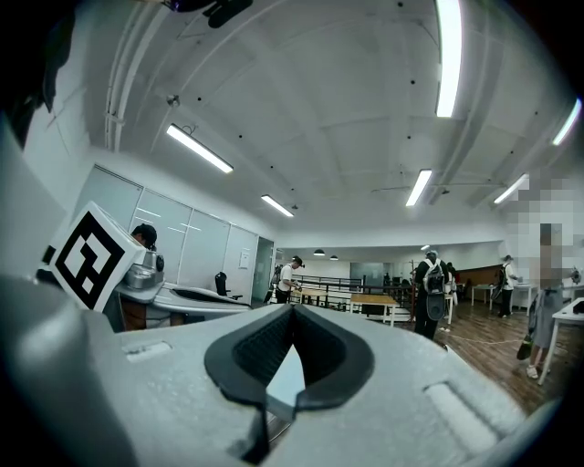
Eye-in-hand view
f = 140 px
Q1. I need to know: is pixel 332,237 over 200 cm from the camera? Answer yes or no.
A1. yes

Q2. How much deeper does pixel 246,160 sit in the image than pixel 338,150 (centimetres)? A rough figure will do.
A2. 41

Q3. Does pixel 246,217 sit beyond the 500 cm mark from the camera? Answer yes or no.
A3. no

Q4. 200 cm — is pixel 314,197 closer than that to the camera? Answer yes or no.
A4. no

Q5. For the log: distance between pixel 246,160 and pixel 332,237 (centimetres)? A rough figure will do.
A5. 327

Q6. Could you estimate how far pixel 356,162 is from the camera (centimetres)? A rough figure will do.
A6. 264

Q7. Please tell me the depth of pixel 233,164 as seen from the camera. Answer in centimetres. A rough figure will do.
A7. 301

